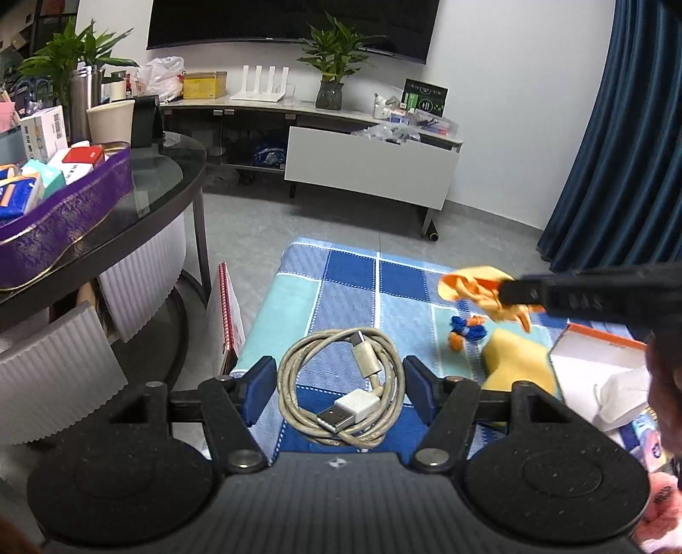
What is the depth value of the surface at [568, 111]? The surface at [568, 111] lies at roughly 112.5 cm from the camera.
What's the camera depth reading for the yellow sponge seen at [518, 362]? The distance from the camera to the yellow sponge seen at [518, 362] is 25.2 cm.
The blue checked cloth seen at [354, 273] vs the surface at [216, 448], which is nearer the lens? Of the blue checked cloth seen at [354, 273] and the surface at [216, 448], the one in front from the camera's view is the surface at [216, 448].
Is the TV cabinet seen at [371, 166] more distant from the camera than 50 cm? yes
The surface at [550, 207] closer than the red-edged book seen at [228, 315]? no
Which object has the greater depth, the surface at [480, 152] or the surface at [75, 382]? When the surface at [480, 152] and the surface at [75, 382] are compared by camera distance, the farther is the surface at [480, 152].
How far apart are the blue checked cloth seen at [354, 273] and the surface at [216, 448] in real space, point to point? As the crow flies, the blue checked cloth seen at [354, 273] to the surface at [216, 448] is 31.8 cm.
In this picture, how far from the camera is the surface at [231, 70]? In this image, the depth of the surface at [231, 70] is roughly 121.8 cm.
